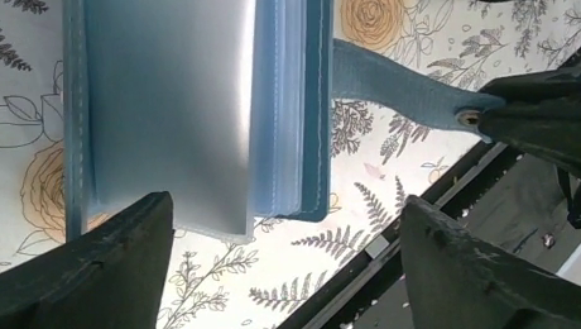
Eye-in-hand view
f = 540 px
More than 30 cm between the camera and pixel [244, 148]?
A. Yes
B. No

B

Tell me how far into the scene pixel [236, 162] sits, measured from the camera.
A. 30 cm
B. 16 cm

B

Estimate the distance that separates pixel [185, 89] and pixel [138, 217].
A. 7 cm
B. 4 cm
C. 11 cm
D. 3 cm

B

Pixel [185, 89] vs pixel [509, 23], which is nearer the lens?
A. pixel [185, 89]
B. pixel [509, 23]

A

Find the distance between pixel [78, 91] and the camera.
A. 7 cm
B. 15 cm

B

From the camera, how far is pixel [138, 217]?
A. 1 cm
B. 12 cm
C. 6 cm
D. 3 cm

B

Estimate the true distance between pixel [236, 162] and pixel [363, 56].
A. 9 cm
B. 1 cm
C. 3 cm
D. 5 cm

D

